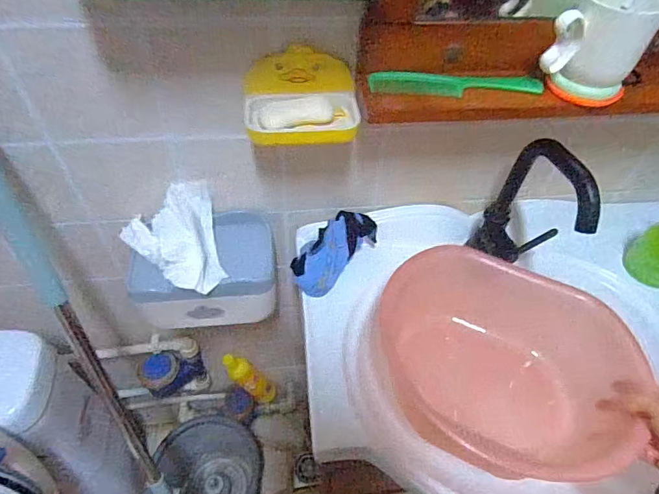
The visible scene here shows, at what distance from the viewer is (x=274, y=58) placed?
1.698 feet

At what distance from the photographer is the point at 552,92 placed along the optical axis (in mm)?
520

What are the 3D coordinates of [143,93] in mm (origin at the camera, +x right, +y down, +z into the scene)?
(-228, -188, 530)

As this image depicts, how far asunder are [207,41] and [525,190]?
55.4 cm

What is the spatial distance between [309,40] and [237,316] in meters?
0.42

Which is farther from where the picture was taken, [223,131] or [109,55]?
[223,131]

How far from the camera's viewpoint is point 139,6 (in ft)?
1.51

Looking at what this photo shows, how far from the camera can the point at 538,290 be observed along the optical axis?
620 mm

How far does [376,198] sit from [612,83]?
1.150 feet

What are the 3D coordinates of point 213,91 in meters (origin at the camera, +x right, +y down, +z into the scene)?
(-0.148, -0.198, 0.551)

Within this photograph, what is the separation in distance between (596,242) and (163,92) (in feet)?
2.32

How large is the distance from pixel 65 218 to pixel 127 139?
0.19m

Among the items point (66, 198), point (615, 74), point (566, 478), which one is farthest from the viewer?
point (66, 198)

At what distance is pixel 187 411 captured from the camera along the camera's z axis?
3.741ft

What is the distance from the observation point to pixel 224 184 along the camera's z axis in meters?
0.65

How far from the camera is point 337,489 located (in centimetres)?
114.3

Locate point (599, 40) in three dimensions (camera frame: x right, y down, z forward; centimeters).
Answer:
(29.4, -22.5, 47.0)

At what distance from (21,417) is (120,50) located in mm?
554

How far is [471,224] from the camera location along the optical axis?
0.76 metres

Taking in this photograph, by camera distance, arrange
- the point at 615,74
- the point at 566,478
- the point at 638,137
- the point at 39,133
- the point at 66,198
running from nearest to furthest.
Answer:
the point at 566,478, the point at 615,74, the point at 39,133, the point at 66,198, the point at 638,137

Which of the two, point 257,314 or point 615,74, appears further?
point 257,314

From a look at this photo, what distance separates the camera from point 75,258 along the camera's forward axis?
728mm

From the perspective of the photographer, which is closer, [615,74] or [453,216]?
[615,74]
